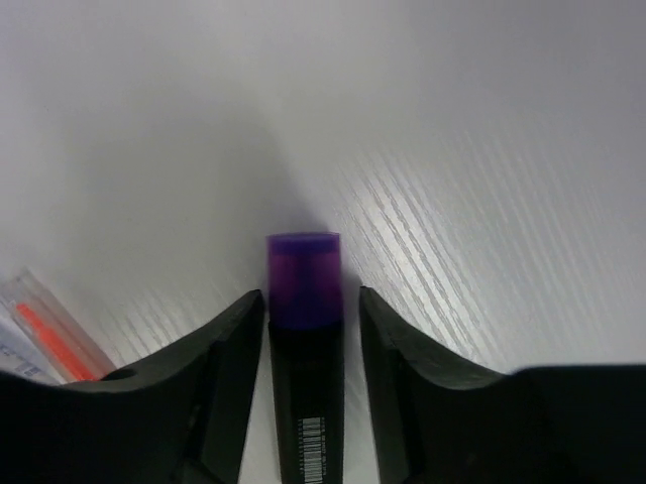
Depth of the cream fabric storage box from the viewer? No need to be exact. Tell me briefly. I can't see the cream fabric storage box here.
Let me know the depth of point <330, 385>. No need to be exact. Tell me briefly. 14 centimetres or so.
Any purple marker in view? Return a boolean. true
